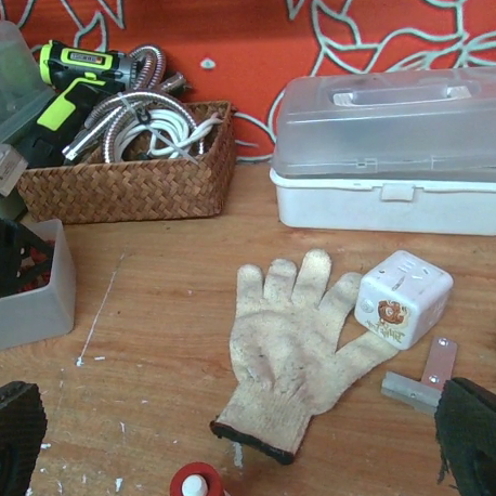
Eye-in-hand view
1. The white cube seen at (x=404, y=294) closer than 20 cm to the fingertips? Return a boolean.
false
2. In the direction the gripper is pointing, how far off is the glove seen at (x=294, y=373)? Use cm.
~19.7 cm
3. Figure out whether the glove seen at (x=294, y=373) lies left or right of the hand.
right
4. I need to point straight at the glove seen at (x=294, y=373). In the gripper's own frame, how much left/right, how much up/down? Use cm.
right by 4.4 cm, down by 17.1 cm
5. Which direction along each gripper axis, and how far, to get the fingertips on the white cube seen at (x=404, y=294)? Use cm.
right by 13.0 cm, down by 10.7 cm, forward by 21.7 cm
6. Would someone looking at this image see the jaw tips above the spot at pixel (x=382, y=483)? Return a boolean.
true
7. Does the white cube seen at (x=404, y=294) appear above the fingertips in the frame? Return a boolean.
true
